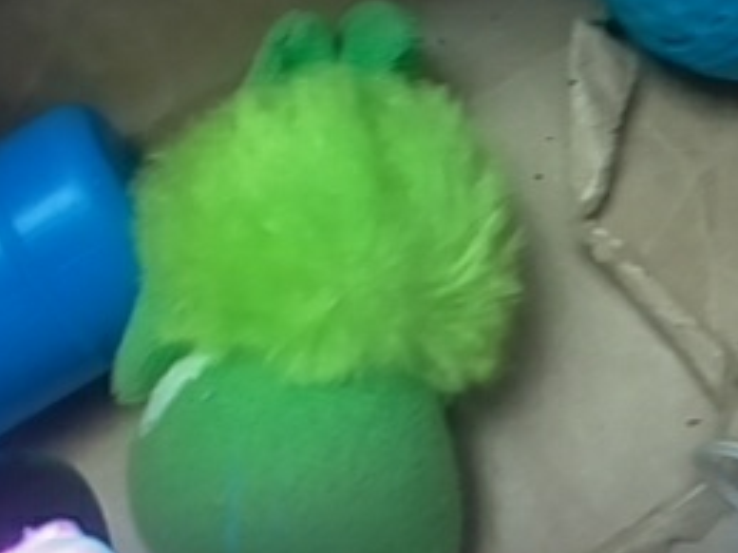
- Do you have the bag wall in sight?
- no
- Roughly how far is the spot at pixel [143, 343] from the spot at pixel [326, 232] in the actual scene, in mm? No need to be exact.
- 25 mm
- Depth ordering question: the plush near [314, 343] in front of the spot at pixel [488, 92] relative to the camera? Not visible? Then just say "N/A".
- yes
